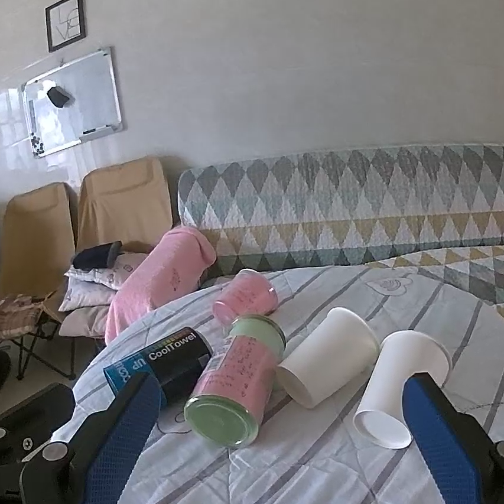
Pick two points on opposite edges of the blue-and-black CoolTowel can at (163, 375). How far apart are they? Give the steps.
Real size ≈ 6.3 cm
Edges: (148, 345), (176, 401)
Size in the image = √((176 - 148)² + (401 - 345)²) = 63 px
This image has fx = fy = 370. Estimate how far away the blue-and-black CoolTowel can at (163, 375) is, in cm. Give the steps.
Depth = focal length × real size / size in the image = 370 × 6.3 / 63 = 37.0 cm
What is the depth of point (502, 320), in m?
0.406
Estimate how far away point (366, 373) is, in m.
0.366
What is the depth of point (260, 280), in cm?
48.2
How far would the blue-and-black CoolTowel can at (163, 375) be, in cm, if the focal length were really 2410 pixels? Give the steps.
Depth = focal length × real size / size in the image = 2410 × 6.3 / 63 = 241.0 cm
